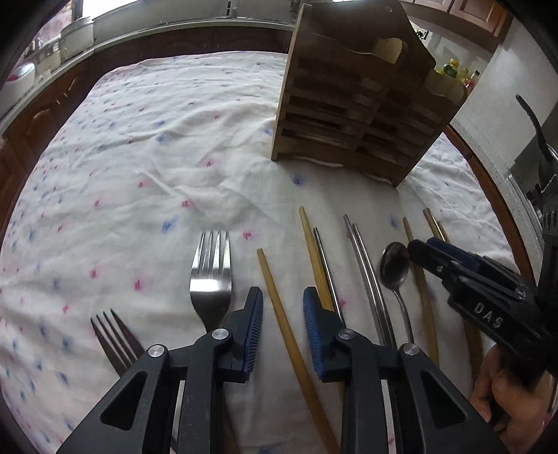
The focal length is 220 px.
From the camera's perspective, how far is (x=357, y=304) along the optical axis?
0.135 meters

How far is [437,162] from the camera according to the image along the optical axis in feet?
0.881

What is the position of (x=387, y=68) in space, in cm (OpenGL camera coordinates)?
(7.3, 11.8, -10.0)

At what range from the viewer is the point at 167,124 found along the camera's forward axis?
182mm

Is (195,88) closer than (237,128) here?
No

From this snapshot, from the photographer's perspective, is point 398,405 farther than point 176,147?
No

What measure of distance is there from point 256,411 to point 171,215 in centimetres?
13.8

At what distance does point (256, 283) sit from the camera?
129 millimetres

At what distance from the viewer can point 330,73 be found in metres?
0.112

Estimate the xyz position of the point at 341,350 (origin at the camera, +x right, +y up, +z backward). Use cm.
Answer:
(2.2, -4.2, -7.1)

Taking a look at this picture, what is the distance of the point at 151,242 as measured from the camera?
0.125m

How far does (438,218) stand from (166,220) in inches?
10.73

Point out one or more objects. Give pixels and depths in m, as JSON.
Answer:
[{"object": "wooden chopstick", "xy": [279, 307], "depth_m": 0.125}, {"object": "large fork", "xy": [211, 275], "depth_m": 0.118}, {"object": "wooden slatted holder", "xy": [359, 104], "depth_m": 0.132}, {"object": "smaller fork", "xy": [115, 335], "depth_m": 0.085}]

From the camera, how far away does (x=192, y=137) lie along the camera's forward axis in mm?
179

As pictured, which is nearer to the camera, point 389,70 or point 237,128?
point 389,70

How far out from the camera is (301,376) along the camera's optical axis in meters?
0.107

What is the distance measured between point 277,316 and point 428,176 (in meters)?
0.269

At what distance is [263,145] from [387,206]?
132 mm
